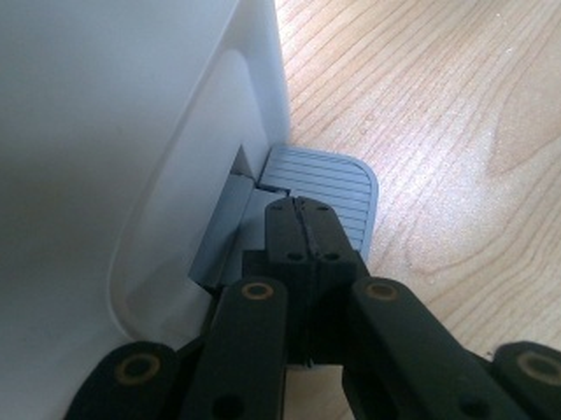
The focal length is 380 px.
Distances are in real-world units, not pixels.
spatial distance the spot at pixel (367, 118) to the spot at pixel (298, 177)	4.3cm
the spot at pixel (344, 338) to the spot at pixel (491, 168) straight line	8.6cm
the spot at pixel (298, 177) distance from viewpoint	11.8cm
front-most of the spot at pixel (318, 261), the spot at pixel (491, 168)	the spot at pixel (318, 261)
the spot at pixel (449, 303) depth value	11.3cm
